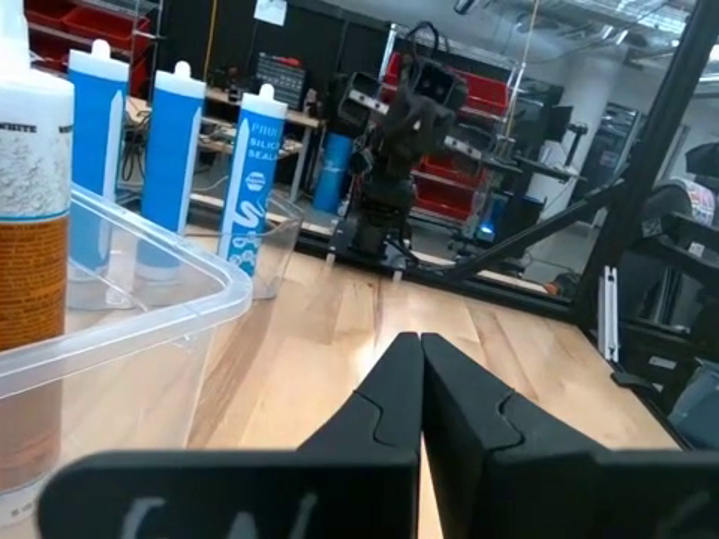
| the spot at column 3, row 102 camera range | 0.177 m |
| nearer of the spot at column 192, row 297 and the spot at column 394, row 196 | the spot at column 192, row 297 |
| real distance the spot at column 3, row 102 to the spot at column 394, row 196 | 0.582 m |
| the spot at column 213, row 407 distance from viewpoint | 0.357 m |
